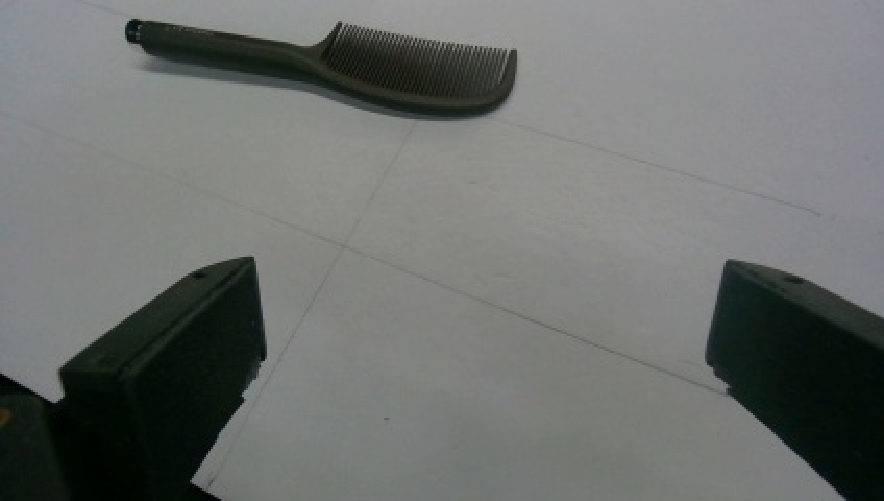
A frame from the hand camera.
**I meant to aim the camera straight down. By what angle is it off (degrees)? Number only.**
25

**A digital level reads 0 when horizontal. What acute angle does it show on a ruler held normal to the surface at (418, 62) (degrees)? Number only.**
86

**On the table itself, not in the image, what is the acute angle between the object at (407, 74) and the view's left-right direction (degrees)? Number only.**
14

